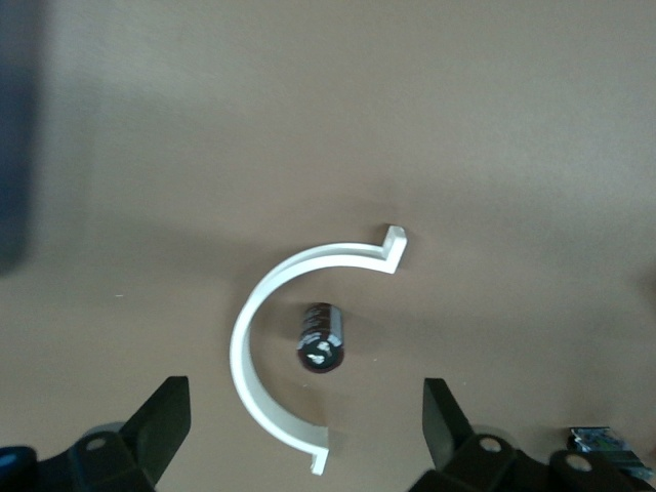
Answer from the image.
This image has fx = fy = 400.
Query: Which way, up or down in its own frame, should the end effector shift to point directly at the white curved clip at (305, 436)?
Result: Move the gripper down.
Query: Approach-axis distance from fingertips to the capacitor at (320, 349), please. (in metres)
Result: About 0.077 m along the axis.
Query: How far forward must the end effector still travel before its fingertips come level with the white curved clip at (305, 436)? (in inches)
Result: 5.0 in along the approach axis.
